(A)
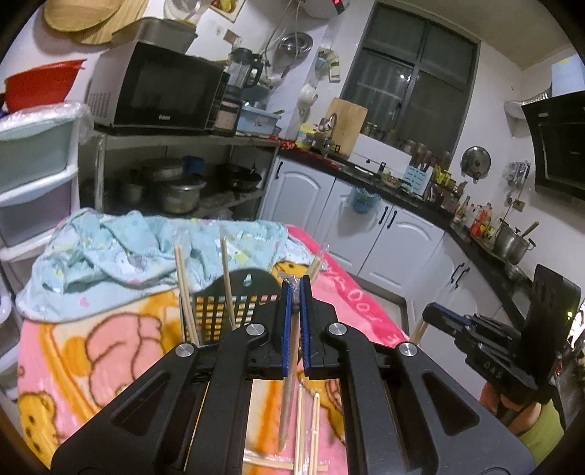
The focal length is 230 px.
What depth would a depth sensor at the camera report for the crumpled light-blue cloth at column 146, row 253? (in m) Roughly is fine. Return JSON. {"result_m": 0.4}
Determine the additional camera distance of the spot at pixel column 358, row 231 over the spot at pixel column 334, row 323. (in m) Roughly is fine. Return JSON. {"result_m": 1.4}
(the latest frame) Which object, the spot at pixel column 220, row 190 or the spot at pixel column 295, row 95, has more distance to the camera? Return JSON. {"result": "spot at pixel column 295, row 95"}
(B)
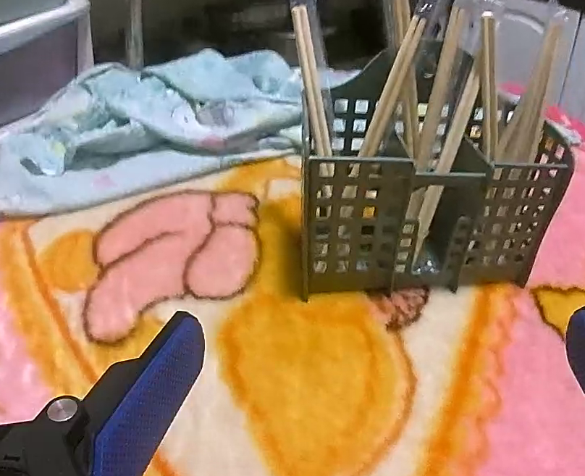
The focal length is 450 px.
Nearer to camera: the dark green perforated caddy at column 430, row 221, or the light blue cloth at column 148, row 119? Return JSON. {"result": "dark green perforated caddy"}
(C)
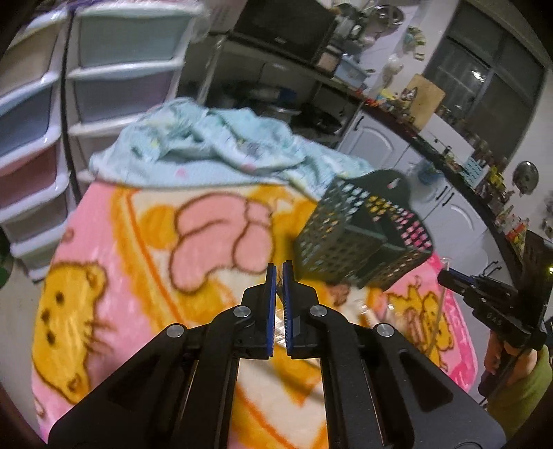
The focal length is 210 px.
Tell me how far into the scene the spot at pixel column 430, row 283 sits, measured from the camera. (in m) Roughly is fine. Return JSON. {"result_m": 0.4}
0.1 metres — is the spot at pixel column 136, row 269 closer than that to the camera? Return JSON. {"result": false}
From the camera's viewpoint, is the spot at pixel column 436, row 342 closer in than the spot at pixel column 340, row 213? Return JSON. {"result": false}
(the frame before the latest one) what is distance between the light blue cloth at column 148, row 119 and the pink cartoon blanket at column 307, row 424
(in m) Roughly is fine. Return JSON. {"result_m": 0.3}
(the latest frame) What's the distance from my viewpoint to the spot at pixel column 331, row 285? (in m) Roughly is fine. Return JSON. {"result_m": 0.3}
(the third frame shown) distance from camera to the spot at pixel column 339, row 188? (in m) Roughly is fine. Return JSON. {"result_m": 0.2}
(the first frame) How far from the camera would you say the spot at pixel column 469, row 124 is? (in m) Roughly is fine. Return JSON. {"result_m": 1.4}
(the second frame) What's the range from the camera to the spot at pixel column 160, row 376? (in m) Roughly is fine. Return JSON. {"result_m": 0.1}
